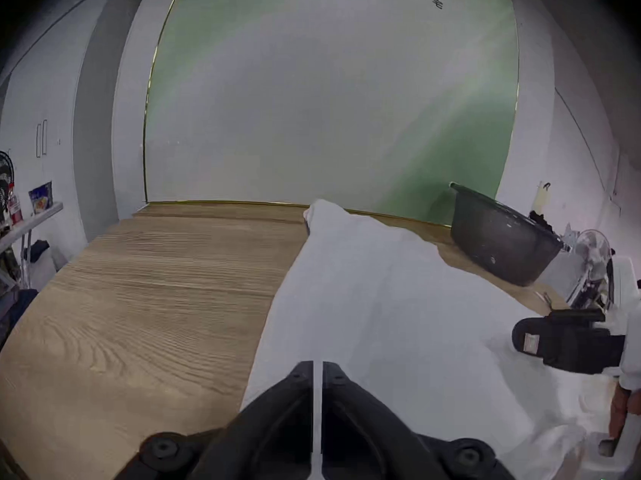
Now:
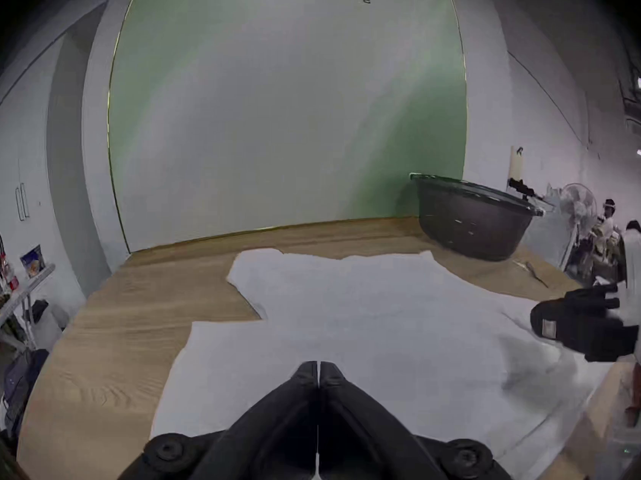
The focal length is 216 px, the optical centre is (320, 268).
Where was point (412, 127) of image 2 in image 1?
[457, 138]
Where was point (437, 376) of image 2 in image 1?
[470, 385]
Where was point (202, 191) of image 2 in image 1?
[237, 152]
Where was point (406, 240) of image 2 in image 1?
[435, 247]
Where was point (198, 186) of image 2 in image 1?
[234, 147]
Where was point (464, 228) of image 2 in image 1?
[495, 247]
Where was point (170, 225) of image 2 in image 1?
[195, 182]
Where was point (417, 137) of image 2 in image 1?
[461, 149]
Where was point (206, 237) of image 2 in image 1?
[231, 201]
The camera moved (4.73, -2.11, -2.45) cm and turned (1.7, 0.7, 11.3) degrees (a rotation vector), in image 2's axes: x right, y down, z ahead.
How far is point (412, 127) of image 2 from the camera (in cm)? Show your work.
Match in image 1: (457, 138)
Lens distortion: too large to triangulate
Depth by eye ≈ 54.1 cm
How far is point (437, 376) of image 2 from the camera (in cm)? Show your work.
Match in image 1: (470, 385)
Lens distortion: too large to triangulate
Depth by eye ≈ 18.4 cm
